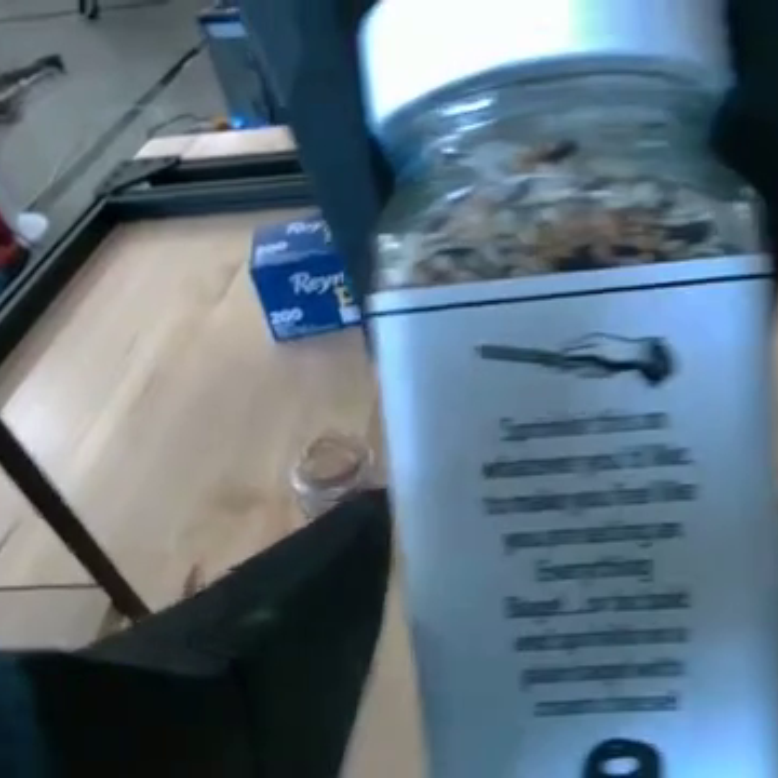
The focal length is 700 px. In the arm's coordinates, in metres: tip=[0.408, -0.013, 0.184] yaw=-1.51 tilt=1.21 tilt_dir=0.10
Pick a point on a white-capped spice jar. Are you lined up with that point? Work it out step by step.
White-capped spice jar: pixel (571, 301)
Going straight down, the gripper lands at: (551, 516)
Error right in the image ≈ 0.004 m
Error up in the image ≈ -0.012 m, after correcting for the viewing angle (in raw pixels, the point is above the landing spot)
Image right, in the arm's axes = (cos(yaw), sin(yaw)) = (cos(-1.51), sin(-1.51)) = (0.061, -0.998)
Image up, in the arm's axes = (-sin(yaw), cos(yaw)) = (0.998, 0.061)
Move = error right * image right + error up * image up = 0.004 * (0.061, -0.998) + (-0.012) * (0.998, 0.061) = (-0.012, -0.005) m
Goal = tip + move = (0.408, -0.013) + (-0.012, -0.005) = (0.396, -0.018) m
Distance to move = sqrt((-0.012)^2 + (-0.005)^2) = 0.013 m
Lined up (within 0.02 m)? 0.013 < 0.02, so yes
